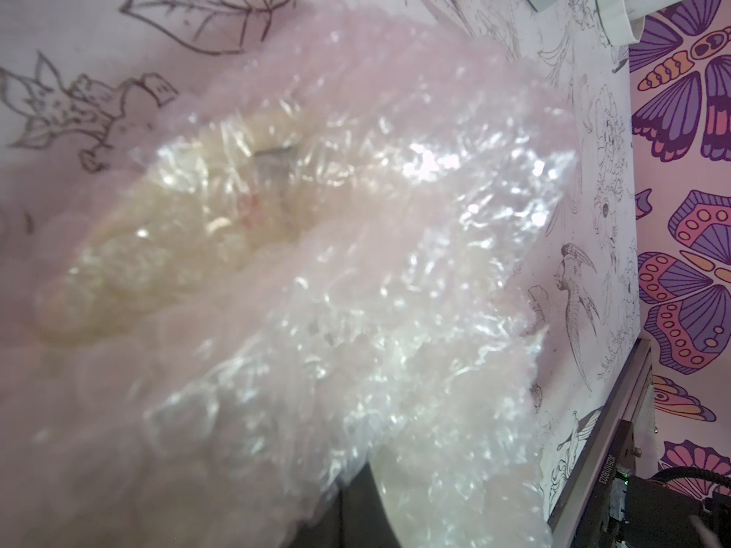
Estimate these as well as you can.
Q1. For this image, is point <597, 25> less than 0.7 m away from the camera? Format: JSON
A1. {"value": true}

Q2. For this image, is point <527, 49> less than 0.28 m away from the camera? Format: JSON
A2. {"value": true}

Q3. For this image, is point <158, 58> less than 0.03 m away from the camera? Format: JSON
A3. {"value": false}

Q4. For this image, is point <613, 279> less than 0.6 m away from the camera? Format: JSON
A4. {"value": true}

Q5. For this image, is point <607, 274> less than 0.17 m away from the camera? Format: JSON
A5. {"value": false}

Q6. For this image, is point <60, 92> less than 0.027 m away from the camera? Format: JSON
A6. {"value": false}

